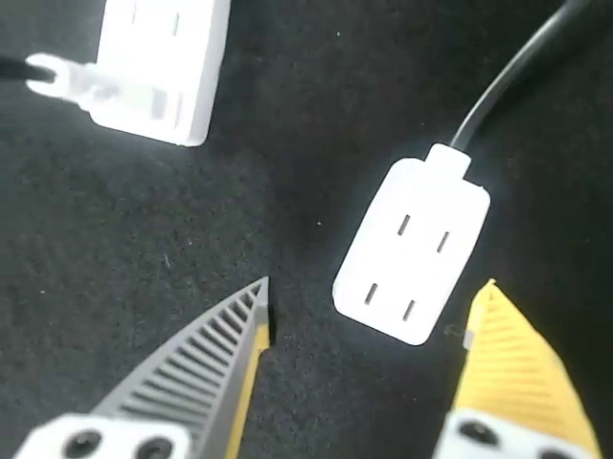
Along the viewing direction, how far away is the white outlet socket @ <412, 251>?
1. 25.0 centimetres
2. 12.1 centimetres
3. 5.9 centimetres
2
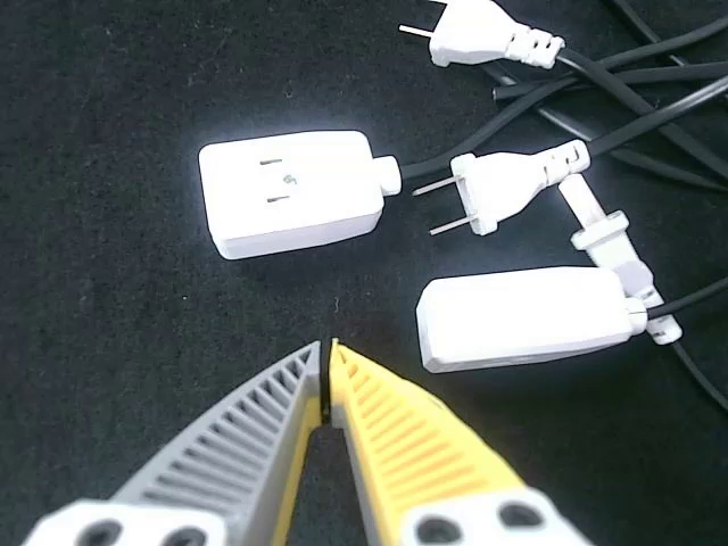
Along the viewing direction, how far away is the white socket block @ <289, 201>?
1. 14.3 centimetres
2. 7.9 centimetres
1
